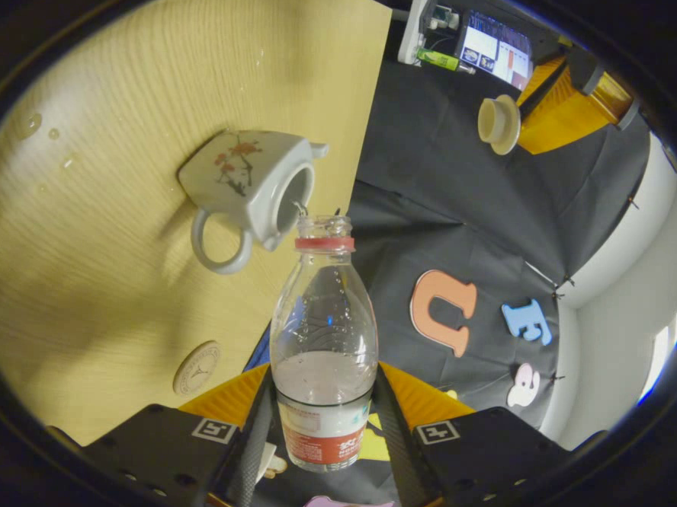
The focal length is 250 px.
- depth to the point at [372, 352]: 0.110 m
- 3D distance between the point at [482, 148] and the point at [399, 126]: 0.360 m
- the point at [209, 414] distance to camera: 0.069 m
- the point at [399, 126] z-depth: 0.809 m
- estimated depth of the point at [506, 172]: 0.789 m
